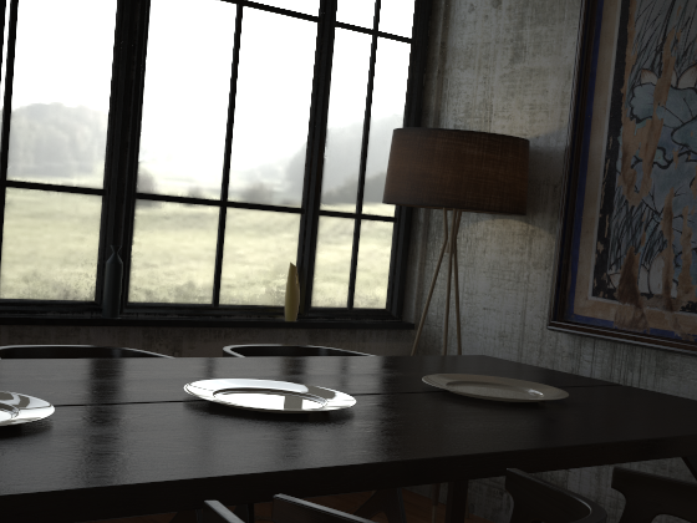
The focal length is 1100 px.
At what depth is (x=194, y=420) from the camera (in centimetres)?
296

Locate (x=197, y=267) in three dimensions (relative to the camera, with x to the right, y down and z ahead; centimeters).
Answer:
(-78, 3, 568)

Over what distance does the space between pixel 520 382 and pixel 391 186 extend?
68.8 inches

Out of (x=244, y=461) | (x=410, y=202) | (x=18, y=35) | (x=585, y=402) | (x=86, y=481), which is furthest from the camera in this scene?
(x=410, y=202)

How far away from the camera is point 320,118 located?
6.06m

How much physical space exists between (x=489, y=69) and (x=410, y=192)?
1.12 meters

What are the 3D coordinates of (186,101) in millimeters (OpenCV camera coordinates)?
(-816, -802, 5564)

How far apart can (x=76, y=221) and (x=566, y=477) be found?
109 inches

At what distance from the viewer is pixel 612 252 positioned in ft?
17.7

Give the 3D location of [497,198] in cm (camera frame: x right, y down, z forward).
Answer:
(73, -31, 546)

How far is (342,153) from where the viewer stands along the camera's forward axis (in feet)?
20.4

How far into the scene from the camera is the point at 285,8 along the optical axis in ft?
19.3

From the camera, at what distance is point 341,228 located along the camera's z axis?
20.5 ft

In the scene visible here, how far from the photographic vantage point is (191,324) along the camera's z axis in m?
5.51

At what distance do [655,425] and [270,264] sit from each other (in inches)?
111

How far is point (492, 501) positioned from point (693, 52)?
2569 mm

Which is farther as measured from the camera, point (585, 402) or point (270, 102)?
point (270, 102)

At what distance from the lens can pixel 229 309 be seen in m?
5.82

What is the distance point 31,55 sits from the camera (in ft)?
16.5

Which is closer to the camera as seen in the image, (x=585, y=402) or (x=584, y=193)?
(x=585, y=402)

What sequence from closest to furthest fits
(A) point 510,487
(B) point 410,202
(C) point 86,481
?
1. (C) point 86,481
2. (A) point 510,487
3. (B) point 410,202

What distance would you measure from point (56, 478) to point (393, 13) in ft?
15.2

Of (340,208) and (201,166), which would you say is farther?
(340,208)
